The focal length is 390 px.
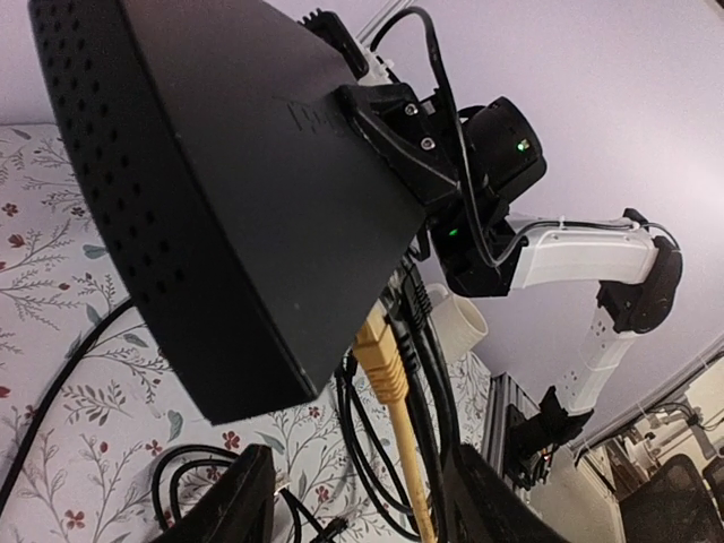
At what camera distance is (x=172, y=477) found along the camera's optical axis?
0.222m

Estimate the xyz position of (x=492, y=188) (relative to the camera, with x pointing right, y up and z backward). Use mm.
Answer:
(100, 58, -273)

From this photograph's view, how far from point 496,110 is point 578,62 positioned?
1.864 feet

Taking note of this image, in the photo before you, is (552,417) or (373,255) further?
(552,417)

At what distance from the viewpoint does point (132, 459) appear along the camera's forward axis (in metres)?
0.214

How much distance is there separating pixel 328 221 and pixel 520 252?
26.9 centimetres

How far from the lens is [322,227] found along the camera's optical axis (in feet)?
0.256

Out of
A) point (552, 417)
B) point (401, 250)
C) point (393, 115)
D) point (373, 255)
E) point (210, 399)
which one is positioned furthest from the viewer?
point (552, 417)

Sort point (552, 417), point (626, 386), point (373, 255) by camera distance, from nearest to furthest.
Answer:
point (373, 255) < point (552, 417) < point (626, 386)

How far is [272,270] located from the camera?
5.5cm

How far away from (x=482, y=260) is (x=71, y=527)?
34.6 cm

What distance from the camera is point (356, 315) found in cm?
7.5

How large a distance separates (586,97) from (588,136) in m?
0.079

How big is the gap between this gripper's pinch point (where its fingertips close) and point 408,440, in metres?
0.031

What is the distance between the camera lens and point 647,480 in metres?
1.039

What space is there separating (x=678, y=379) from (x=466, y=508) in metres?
0.906

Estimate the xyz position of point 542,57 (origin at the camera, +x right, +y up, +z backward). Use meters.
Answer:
(0.368, 0.419, -0.636)

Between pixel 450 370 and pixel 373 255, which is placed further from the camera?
pixel 450 370

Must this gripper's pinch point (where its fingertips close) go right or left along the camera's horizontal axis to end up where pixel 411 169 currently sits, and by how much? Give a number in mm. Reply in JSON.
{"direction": "right", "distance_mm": 23}

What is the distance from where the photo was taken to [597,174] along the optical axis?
65.1cm

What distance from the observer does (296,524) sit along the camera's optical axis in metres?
0.250

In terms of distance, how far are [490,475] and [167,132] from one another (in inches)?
3.51

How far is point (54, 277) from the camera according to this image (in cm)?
25.6

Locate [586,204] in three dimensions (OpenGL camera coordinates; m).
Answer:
(0.456, 0.124, -0.673)

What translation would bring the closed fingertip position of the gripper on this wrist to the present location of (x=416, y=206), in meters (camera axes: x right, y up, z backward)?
(0.027, 0.080, -0.086)

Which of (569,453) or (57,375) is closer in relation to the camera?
(57,375)

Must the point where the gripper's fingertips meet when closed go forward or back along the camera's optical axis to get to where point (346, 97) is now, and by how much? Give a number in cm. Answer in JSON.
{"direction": "forward", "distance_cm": 3.9}
